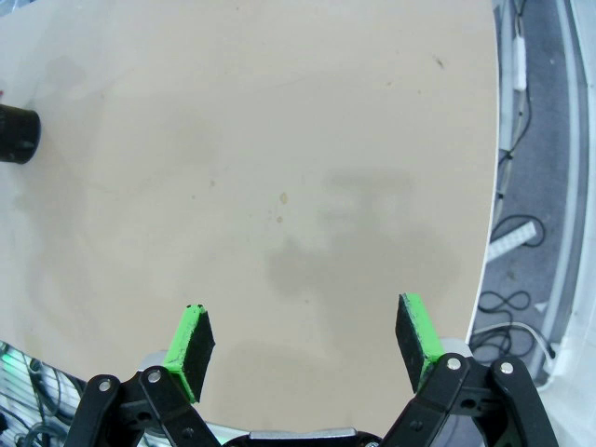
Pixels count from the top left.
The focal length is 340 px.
[request] How much distance separates the camera from the holder at (18, 133)? (Unit: meters) No need to be exact. Format: JSON
[reply] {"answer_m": 0.32}
[request] How much distance separates the camera from the point at (378, 349)? (Unit: meters) No need to be exact. Format: JSON
[reply] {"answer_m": 0.35}
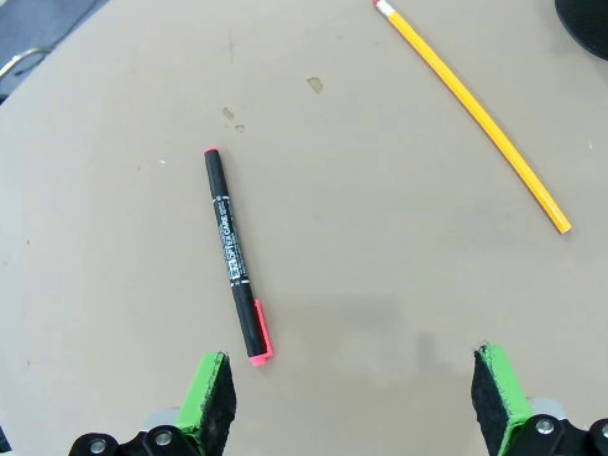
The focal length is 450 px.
[request] How much distance separates the camera from the point at (309, 155)? (Unit: meters) No need to be exact. Format: JSON
[reply] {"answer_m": 0.26}
[request] How much distance separates the camera from the point at (355, 48)? (Unit: meters) No need to be exact. Format: JSON
[reply] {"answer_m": 0.27}
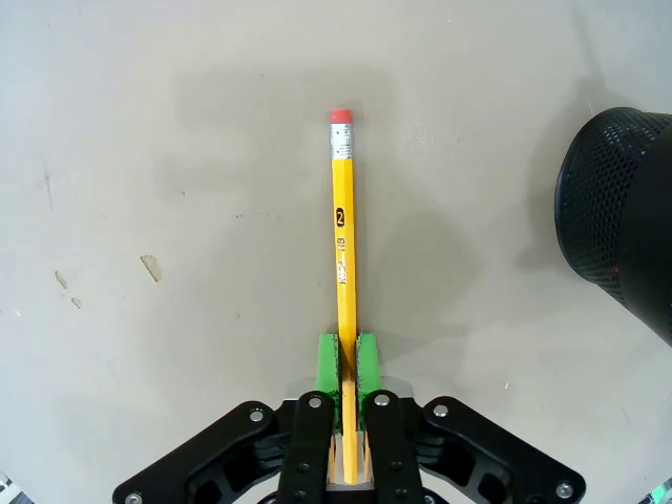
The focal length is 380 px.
[request] How much distance separates the camera from the pen holder at (624, 230)? (Unit: meters) No need to be exact. Format: JSON
[reply] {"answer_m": 0.09}
[request] How much distance separates the camera from the yellow-orange pencil-like pen at (344, 240)? (Unit: meters) No need to be exact. Format: JSON
[reply] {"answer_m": 0.14}
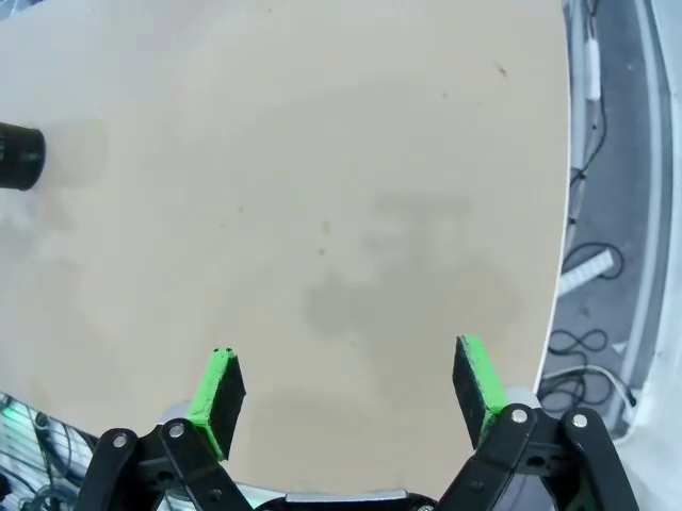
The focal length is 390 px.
[request] How much distance separates the camera from the holder at (19, 157)? (Unit: meters) No need to be exact. Format: JSON
[reply] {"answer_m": 0.32}
[request] How much distance separates the camera from the point at (357, 139)? (Unit: meters) No need to be exact. Format: JSON
[reply] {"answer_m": 0.34}
